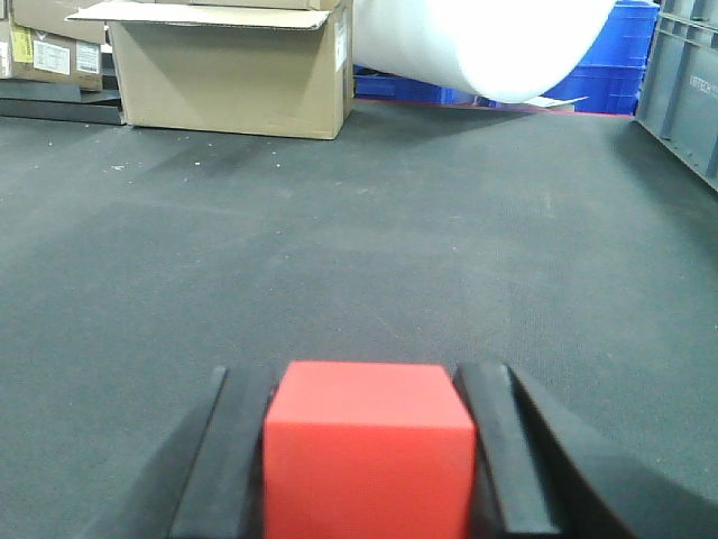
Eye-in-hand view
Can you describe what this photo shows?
A red block sits between the dark jaws of a gripper, above a wide, dark, scuffed surface. Toward the back are an open cardboard box, a large white rounded object, and some blue and grey plastic containers. More cardboard boxes are partly visible in the back left corner.
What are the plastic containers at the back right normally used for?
Storing and carrying items
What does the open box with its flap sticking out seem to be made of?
It seems to be made of brown cardboard.
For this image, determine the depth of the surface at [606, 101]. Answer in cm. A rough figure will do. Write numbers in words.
One hundred forty-five centimetres.
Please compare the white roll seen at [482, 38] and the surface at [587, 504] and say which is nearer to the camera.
The surface at [587, 504].
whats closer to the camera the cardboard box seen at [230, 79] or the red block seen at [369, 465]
The red block.
